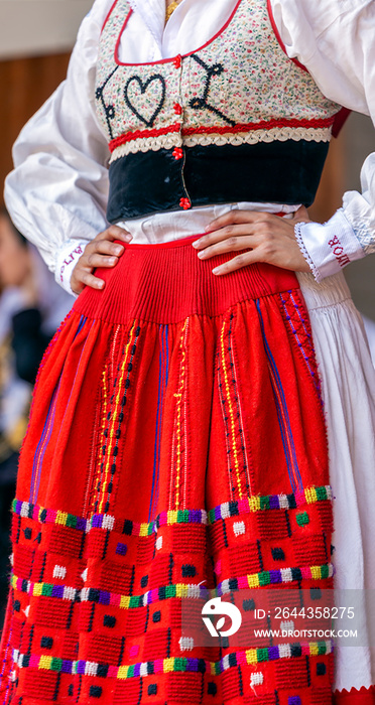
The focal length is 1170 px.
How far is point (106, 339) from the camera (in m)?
1.537
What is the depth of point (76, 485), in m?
1.474
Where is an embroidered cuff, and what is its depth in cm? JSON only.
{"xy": [329, 245], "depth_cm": 153.4}
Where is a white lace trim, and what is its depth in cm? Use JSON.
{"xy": [223, 139], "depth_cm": 153.5}
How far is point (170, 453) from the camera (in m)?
1.447
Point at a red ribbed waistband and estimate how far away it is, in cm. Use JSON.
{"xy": [175, 285], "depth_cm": 153.4}
